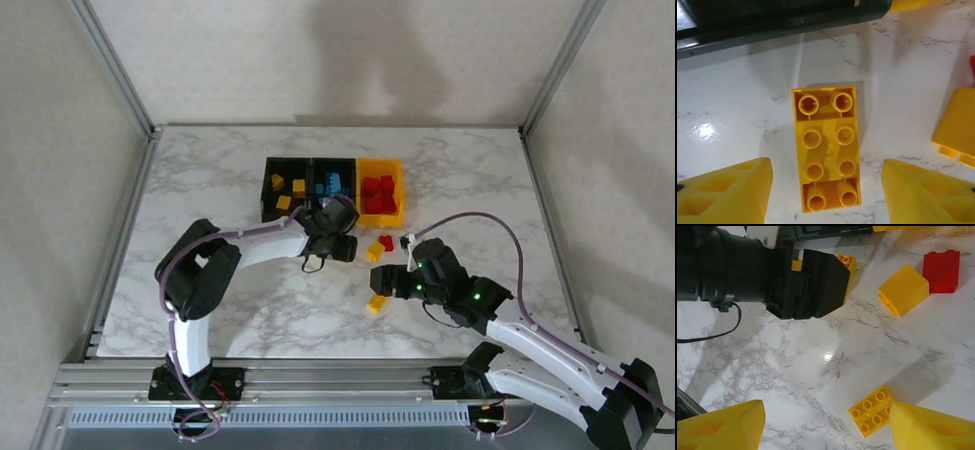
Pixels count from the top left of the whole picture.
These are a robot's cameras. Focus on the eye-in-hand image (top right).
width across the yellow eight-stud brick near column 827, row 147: 3.1 cm
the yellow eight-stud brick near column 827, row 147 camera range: 9.0 cm
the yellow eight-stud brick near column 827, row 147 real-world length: 6.2 cm
